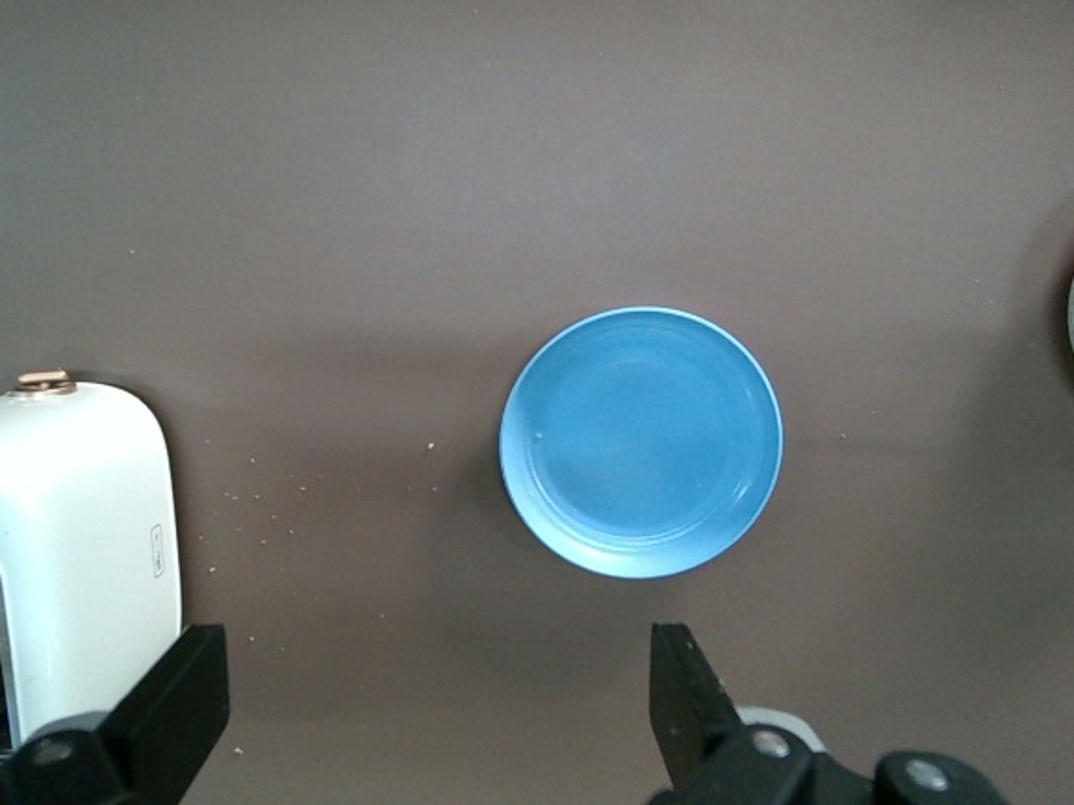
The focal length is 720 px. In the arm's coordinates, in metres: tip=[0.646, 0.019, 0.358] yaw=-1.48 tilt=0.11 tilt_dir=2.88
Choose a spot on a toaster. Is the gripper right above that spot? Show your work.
Toaster: at (63, 564)
Going straight down, the gripper lands at: (491, 357)
Error right in the picture ≈ -0.239 m
Error up in the picture ≈ -0.089 m
Picture right, in the arm's axes = (cos(yaw), sin(yaw)) = (cos(-1.48), sin(-1.48)) = (0.091, -0.996)
Picture up, in the arm's axes = (-sin(yaw), cos(yaw)) = (0.996, 0.091)
Move = error right × picture right + error up × picture up = -0.239 × (0.091, -0.996) + (-0.089) × (0.996, 0.091) = (-0.110, 0.230) m
New position = tip + move = (0.646, 0.019) + (-0.110, 0.230) = (0.536, 0.249) m
Distance to move = √((-0.110)² + 0.230²) = 0.255 m
Lined up (within 0.02 m)? 0.255 ≥ 0.02, so no
